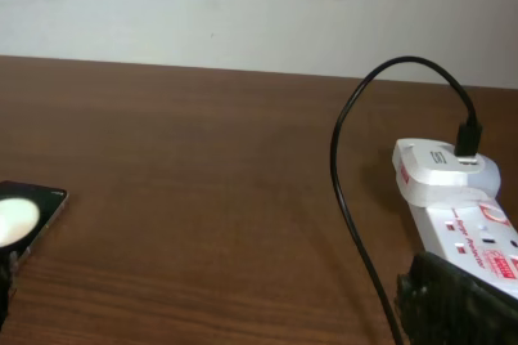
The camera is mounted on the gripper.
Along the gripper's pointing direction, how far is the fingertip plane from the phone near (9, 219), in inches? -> Approx. 8.0 inches.
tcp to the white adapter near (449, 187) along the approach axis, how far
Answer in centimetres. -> Approx. 20.0 centimetres.
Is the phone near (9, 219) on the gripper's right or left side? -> Left.
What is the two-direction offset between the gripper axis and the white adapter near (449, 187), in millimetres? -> Right by 185 millimetres, down by 113 millimetres.
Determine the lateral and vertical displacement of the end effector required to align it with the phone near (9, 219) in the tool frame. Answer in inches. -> Left by 6.5 inches, down by 5.8 inches.
